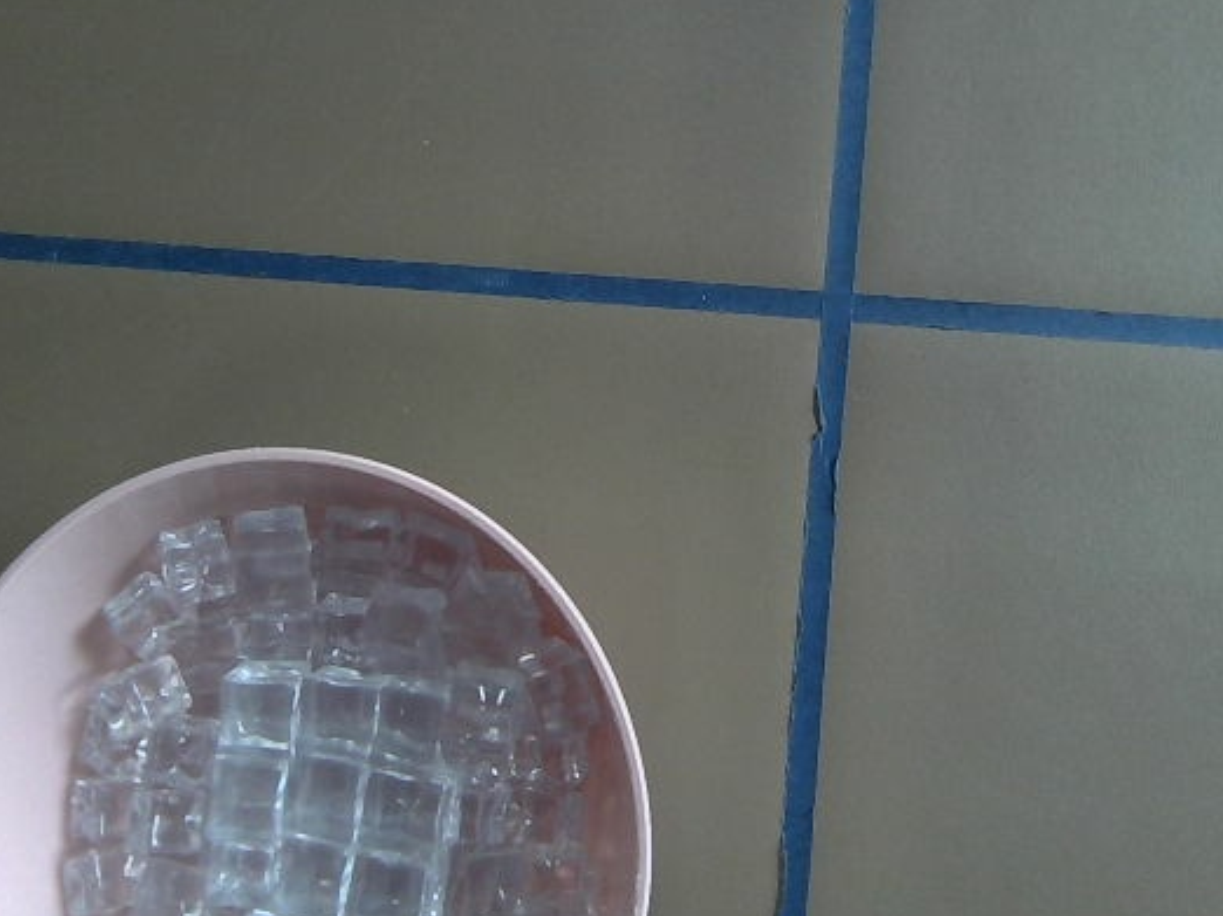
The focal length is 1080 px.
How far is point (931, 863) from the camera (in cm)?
35.9
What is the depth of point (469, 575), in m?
0.329
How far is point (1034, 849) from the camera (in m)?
0.356
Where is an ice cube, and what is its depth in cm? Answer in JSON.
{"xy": [139, 610], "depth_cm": 33.7}
